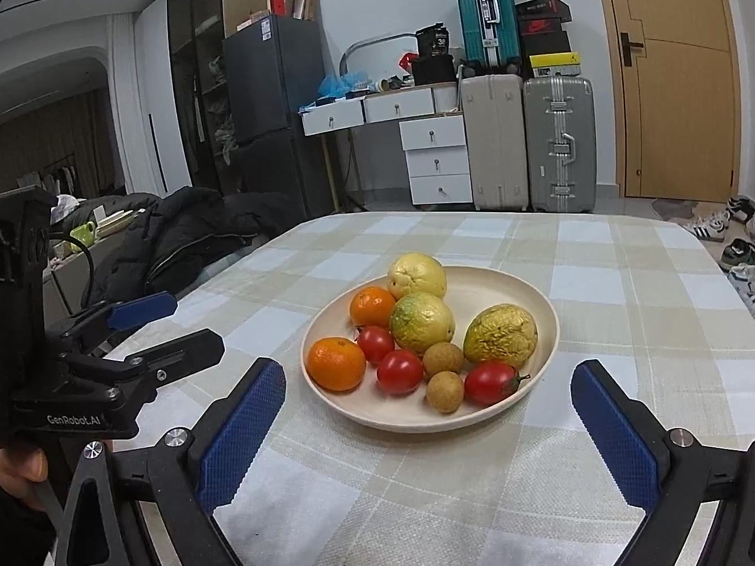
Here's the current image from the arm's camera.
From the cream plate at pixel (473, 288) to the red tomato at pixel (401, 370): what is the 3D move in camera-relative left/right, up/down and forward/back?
left by 0.061 m, down by 0.046 m and back by 0.114 m
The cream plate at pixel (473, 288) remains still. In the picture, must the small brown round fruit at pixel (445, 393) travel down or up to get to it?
up
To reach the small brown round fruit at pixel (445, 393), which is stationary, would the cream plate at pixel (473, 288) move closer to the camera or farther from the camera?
closer
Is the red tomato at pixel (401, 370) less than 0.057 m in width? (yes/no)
yes
